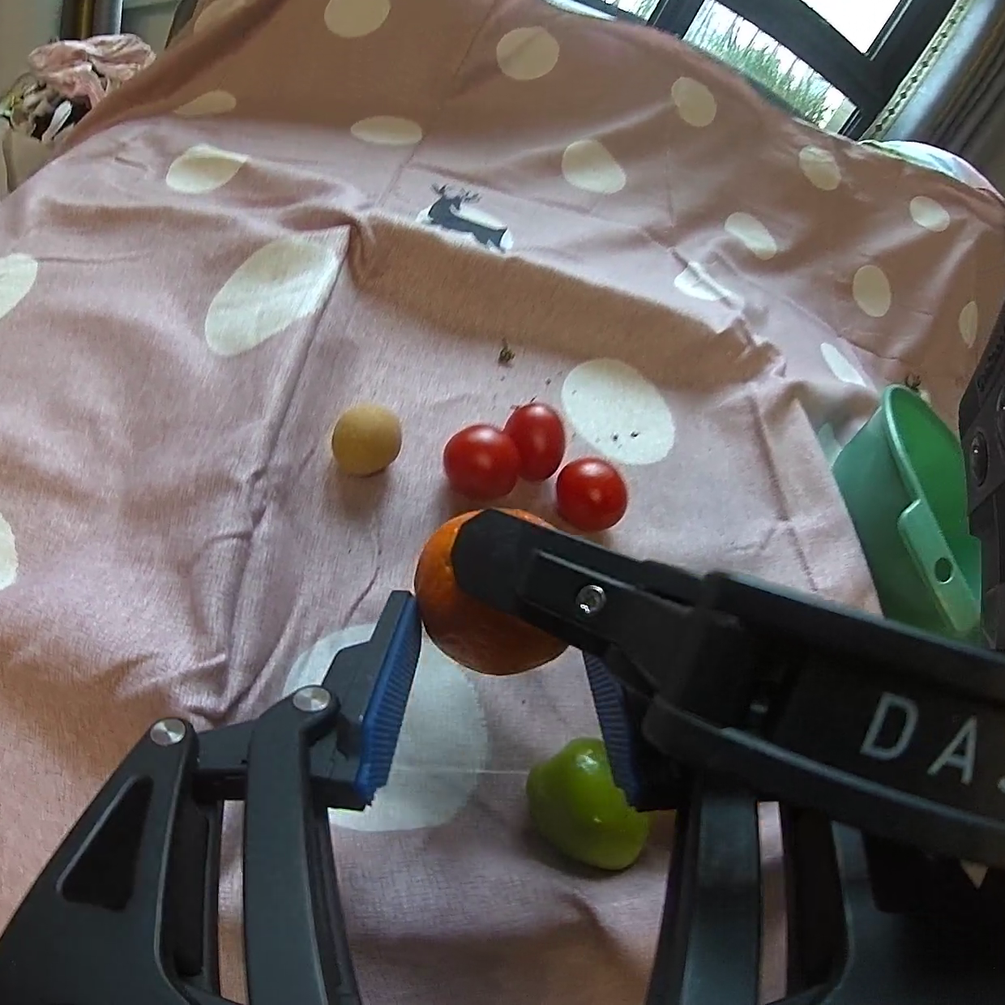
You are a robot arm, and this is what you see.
Input: Estimate the distance between the camera and the orange.
Output: ~4.2 inches
Input: ok so the green container and the spotted pink cloth at (386, 168), which one is further away from the camera in this shot
Output: the spotted pink cloth
Input: What's the grasp width for the pale round fruit?
Output: ~1.0 inches
Input: what is distance of the pale round fruit to the camera
Output: ~6.8 inches
